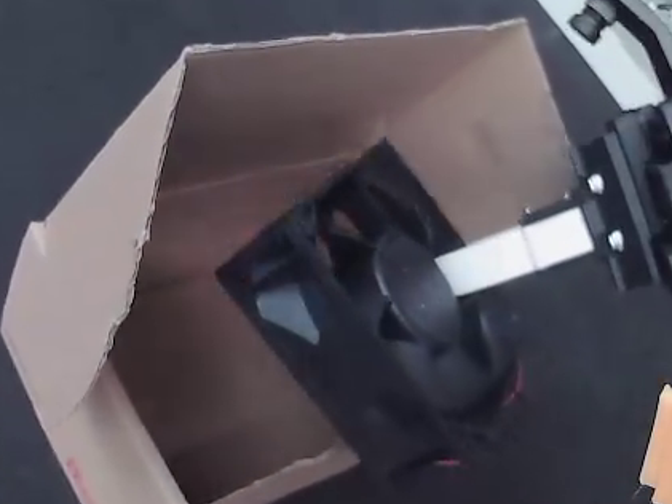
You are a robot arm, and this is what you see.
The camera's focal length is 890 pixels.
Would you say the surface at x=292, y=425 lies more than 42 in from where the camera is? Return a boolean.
False

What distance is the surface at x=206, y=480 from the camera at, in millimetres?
~398 mm.

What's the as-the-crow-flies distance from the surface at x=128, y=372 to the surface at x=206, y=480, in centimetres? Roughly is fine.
~6 cm.

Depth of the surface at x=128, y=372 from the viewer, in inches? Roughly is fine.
~16 in.

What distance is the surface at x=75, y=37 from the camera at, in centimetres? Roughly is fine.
~52 cm.

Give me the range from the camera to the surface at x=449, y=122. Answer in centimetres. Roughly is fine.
~38 cm.

